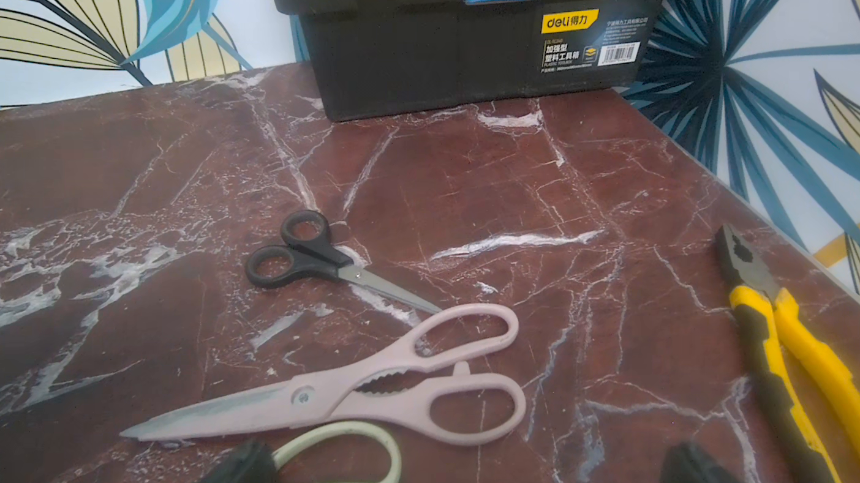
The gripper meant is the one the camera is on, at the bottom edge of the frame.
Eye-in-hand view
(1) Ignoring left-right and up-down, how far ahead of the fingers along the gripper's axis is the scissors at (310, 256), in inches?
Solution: 7.3
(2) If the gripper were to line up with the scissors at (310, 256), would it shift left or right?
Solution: left
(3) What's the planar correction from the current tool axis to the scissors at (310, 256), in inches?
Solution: left 4.3, down 2.3
